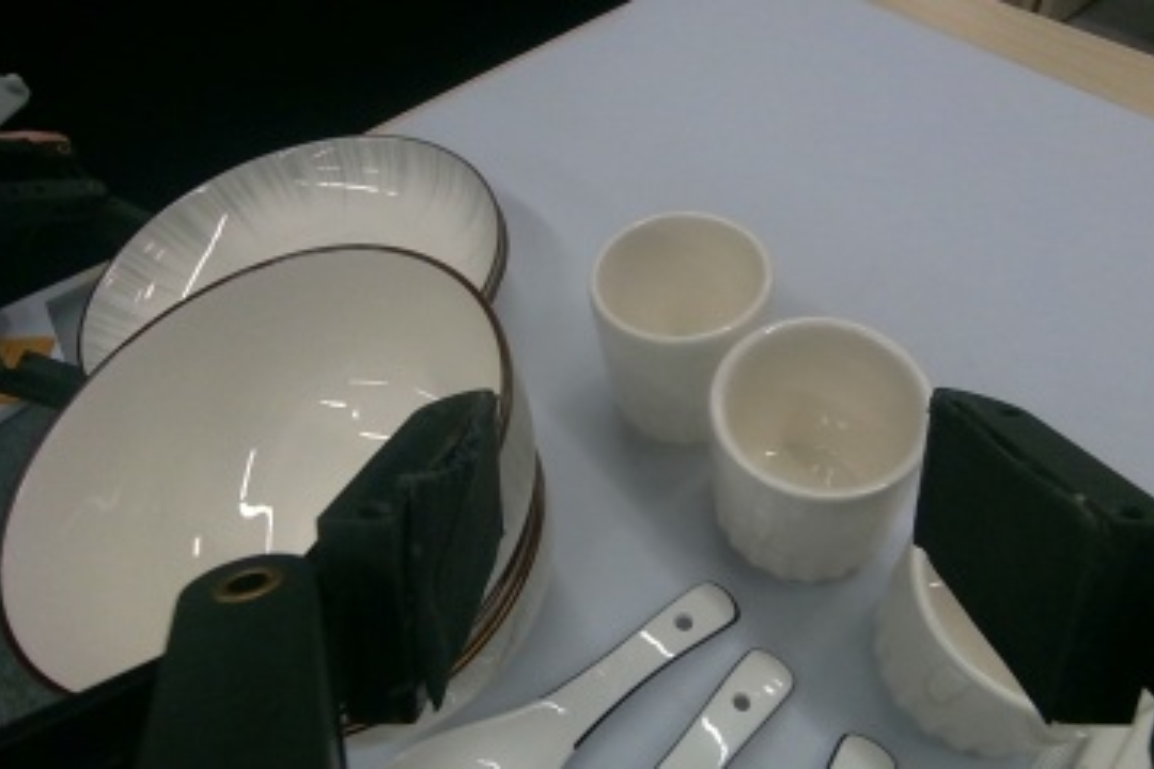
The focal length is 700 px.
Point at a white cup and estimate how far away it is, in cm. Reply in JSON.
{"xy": [950, 680], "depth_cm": 16.5}
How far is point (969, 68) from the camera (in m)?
0.403
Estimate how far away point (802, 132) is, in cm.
38.3
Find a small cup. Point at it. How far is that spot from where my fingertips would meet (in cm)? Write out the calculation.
Where the fingertips would meet: at (701, 426), depth ≈ 11.2 cm
Small cup: at (684, 267), depth ≈ 26.5 cm
Forward = object depth - fingertip depth = 26.5 - 11.2 = 15.3 cm
Right of the fingertips ≈ 0.6 cm
Down from the fingertips ≈ -5.1 cm
Distance = sqrt(forward^2 + right^2 + down^2) = sqrt(15.3^2 + 0.6^2 + (-5.1)^2) = 16.1 cm
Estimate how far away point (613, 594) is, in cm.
24.2
